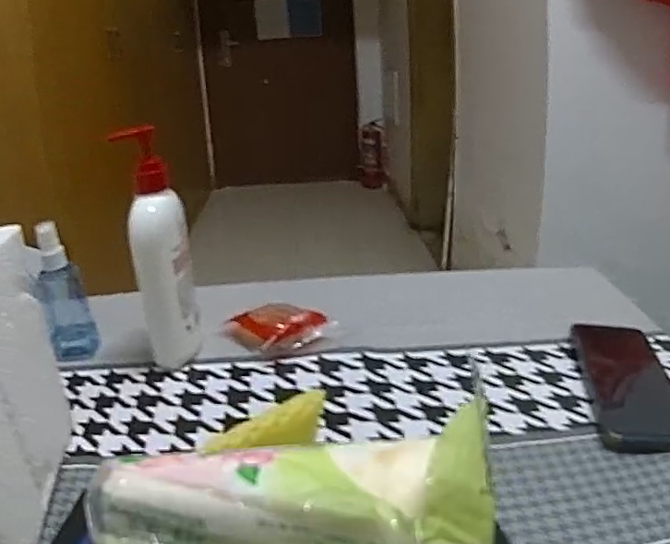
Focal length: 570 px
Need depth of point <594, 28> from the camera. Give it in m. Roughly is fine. 1.2 meters
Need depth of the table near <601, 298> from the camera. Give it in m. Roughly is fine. 0.6 meters
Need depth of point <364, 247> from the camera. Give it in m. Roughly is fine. 2.8 meters
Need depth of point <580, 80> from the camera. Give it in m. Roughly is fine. 1.3 meters
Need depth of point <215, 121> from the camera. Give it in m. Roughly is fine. 3.8 meters
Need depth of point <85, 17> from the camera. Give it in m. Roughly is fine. 1.6 meters
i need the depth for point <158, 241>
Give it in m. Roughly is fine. 0.4 meters
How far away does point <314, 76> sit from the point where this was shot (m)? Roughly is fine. 3.8 meters
